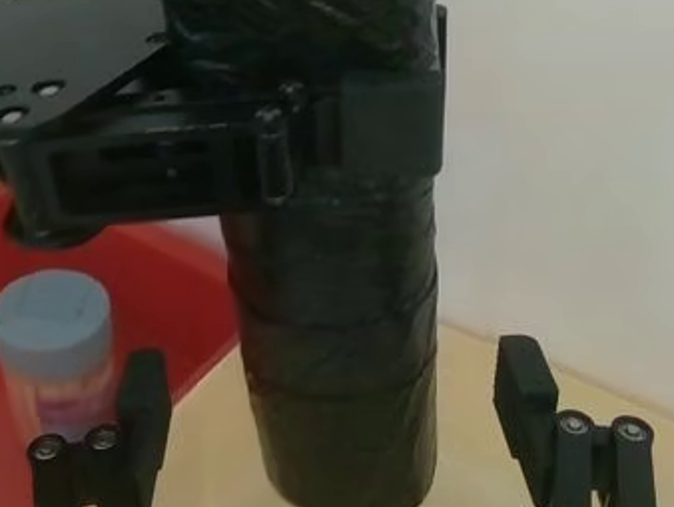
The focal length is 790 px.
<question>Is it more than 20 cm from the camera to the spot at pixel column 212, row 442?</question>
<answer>Yes.</answer>
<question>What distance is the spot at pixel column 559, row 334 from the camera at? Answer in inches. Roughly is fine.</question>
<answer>Roughly 14 in.</answer>
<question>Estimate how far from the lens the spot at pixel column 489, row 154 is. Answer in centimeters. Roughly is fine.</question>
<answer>Roughly 32 cm.</answer>
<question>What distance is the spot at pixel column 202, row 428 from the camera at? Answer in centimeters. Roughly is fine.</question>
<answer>Roughly 33 cm.</answer>
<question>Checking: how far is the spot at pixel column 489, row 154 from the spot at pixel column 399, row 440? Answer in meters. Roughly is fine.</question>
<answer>Roughly 0.16 m.</answer>
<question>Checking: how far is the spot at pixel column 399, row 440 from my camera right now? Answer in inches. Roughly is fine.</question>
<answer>Roughly 7 in.</answer>
